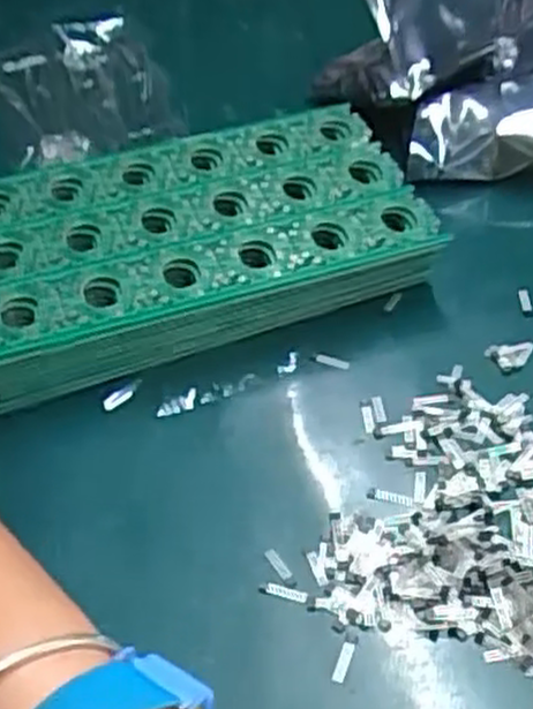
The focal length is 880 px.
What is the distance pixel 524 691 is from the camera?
10.87 inches

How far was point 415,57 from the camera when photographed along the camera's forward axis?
1.536 feet

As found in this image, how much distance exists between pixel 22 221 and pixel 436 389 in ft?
0.658

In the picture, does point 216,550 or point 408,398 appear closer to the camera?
point 216,550

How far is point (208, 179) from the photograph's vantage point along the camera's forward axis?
42.6 centimetres

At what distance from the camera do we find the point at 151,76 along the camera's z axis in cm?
56.1

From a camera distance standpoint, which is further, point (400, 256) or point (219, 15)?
point (219, 15)

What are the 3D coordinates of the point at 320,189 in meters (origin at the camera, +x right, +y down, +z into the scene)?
(0.026, -0.078, 0.424)

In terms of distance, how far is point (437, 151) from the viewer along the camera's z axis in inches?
18.47

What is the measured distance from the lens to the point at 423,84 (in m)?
0.494

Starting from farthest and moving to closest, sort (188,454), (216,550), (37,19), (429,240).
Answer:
(37,19), (429,240), (188,454), (216,550)

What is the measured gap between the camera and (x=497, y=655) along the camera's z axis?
28.6 centimetres

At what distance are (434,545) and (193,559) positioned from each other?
0.089 meters

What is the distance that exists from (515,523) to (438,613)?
0.049 metres

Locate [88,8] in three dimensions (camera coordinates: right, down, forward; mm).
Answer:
(-119, -232, 625)

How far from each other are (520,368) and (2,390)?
21.8 cm

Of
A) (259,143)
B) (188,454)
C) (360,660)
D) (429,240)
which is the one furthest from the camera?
(259,143)

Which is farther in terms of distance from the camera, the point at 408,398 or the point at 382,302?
the point at 382,302

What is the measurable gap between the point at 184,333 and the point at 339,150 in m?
0.128

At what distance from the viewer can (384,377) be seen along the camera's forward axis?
1.241ft

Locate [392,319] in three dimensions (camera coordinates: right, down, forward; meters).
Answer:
(0.060, -0.016, 0.411)

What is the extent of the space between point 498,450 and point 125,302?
0.539ft

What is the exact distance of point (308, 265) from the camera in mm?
383
